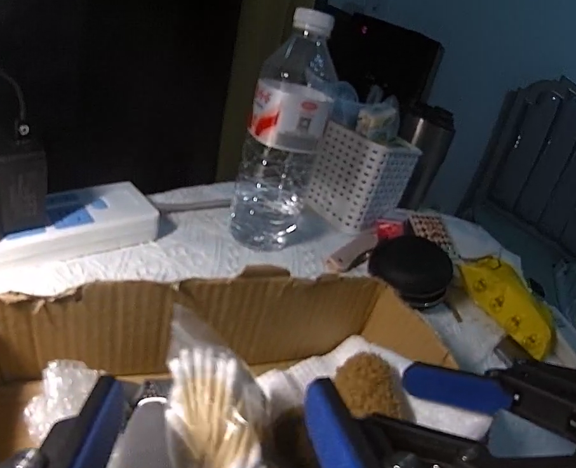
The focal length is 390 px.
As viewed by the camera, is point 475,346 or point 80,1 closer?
point 475,346

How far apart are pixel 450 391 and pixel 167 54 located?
2.766 feet

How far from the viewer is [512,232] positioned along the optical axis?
1.823 m

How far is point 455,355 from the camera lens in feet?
1.069

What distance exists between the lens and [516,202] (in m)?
1.851

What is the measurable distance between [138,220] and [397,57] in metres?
1.664

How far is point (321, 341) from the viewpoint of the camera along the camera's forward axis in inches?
10.06

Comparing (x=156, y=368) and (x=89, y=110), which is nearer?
(x=156, y=368)

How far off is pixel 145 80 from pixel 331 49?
1039mm

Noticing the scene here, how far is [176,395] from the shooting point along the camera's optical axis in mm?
140

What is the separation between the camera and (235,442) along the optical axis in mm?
125

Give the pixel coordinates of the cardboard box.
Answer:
(277,310)

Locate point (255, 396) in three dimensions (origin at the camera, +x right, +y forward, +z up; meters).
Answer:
(-0.012, 0.150, -0.066)

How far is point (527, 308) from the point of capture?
1.190 ft

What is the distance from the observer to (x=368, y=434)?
0.092m

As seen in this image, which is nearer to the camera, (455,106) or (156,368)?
(156,368)

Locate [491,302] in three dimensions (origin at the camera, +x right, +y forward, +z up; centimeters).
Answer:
(22.9, 38.4, -6.6)

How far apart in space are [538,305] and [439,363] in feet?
0.828
